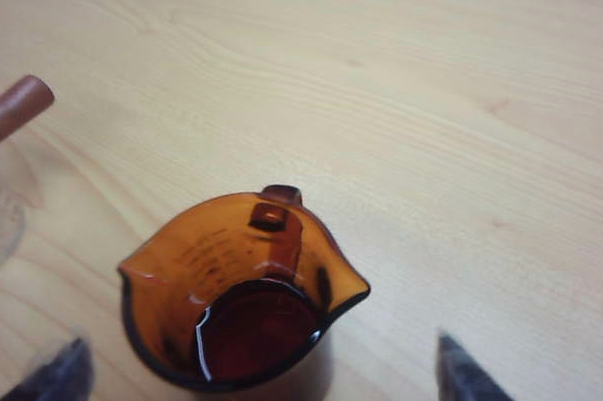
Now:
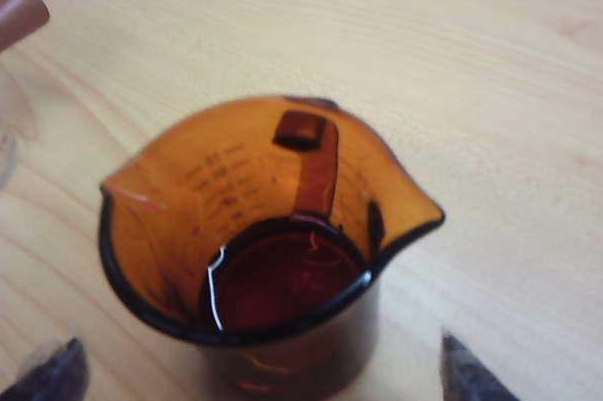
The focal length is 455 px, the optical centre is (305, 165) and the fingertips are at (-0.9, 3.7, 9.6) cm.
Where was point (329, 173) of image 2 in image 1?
[292, 248]
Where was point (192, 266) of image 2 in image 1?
[184, 325]
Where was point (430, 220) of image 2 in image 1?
[361, 292]
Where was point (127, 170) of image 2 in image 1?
[139, 255]
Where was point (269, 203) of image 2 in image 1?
[245, 270]
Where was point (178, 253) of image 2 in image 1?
[174, 316]
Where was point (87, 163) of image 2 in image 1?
[88, 229]
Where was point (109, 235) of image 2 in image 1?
[130, 310]
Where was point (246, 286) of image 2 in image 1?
[226, 338]
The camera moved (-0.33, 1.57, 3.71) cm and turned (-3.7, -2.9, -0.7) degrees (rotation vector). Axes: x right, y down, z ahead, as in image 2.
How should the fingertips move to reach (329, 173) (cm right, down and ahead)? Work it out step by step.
In image 1: (292, 248)
Lens distortion: small
With the camera's turn undone = (292, 248) rotated by (3.7, 2.9, 0.7) degrees = (314, 218)
Shift in y = 218 - 173 = 45 px
Pixels from centre = 218 - 165 = 53 px
Depth = (focal length · move down - pixels from centre · move ahead) / shift = (455 · 1.57 - 53 · 3.71) / 45 = (714.35 - 196.63) / 45 = 517.72 / 45 = 11.5 cm
Right of the camera = (x - centre x) · depth / focal length = (329 - 305) · 11.5 / 455 = 0.6 cm
Down from the camera = (y - centre y) · depth / focal length = (173 - 165) · 11.5 / 455 = 0.2 cm
From the fingertips = (right, down, depth) - fingertips = (0.6, 0.2, 11.5) - (-0.9, 3.7, 9.6) = (1.5, -3.5, 1.9) cm
Between the fingers? no
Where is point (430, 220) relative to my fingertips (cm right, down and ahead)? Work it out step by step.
In image 1: (361, 292)
Lens distortion: small
With the camera's turn undone = (361, 292) rotated by (3.7, 2.9, 0.7) degrees = (382, 262)
Shift in x = 382 - 430 = -48 px
Pixels from centre = 382 - 305 = 77 px
Depth = (focal length · move right - pixels from centre · move ahead) / shift = (455 · (-0.33) - 77 · 3.71) / (-48) = (-150.15 - 285.67) / (-48) = -435.82 / (-48) = 9.1 cm
Right of the camera = (x - centre x) · depth / focal length = (430 - 305) · 9.1 / 455 = 2.5 cm
Down from the camera = (y - centre y) · depth / focal length = (220 - 165) · 9.1 / 455 = 1.1 cm
From the fingertips = (right, down, depth) - fingertips = (2.5, 1.1, 9.1) - (-0.9, 3.7, 9.6) = (3.4, -2.6, -0.5) cm
Between the fingers? no
